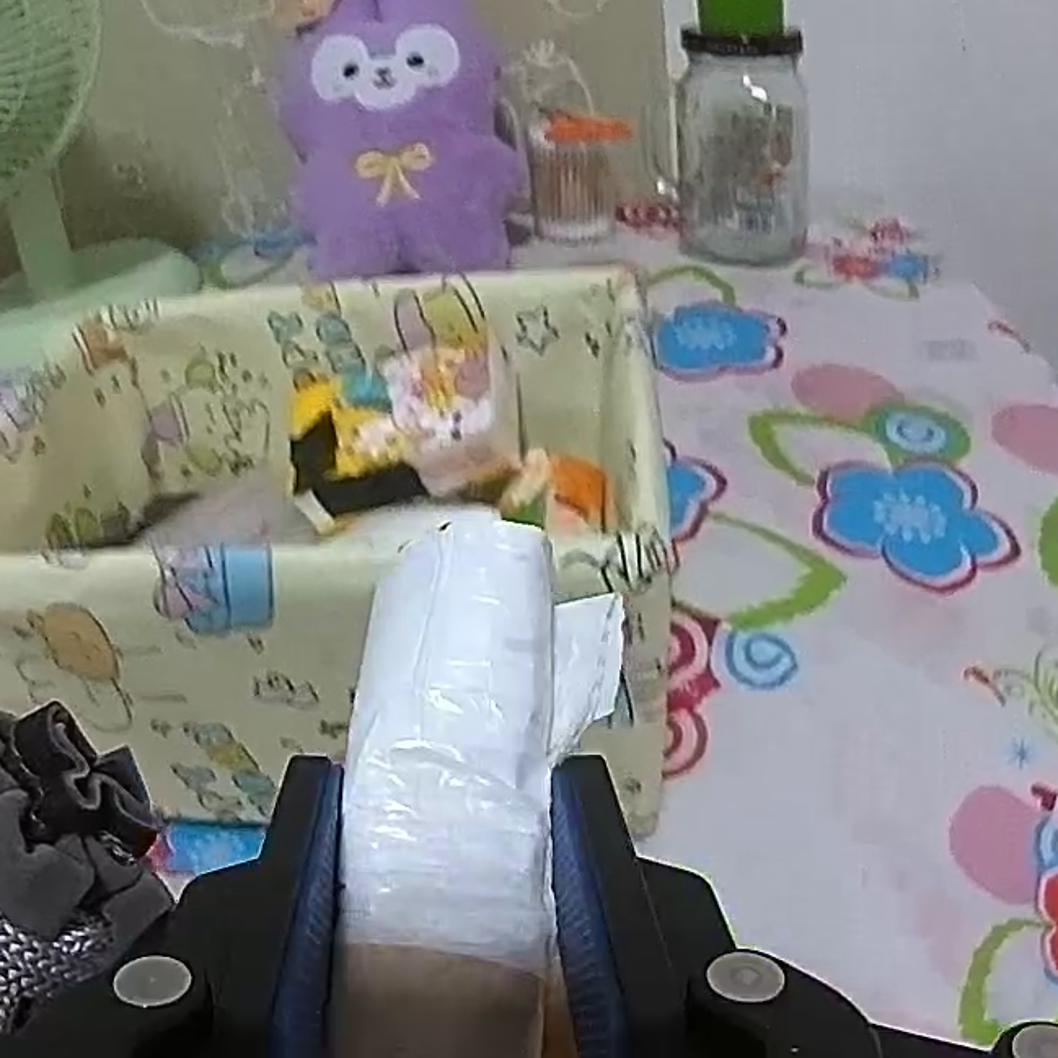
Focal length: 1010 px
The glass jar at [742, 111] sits 20.2 inches from the camera.
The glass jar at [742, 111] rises 5.2 inches from the table.
